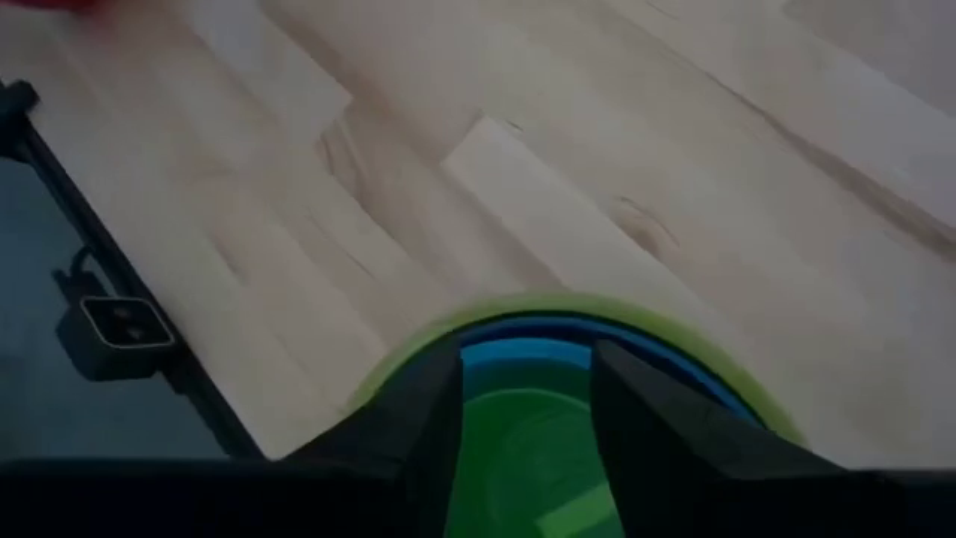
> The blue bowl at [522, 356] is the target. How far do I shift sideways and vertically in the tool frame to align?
right: 0.5cm and down: 3.9cm
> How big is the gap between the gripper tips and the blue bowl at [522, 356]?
7.5cm
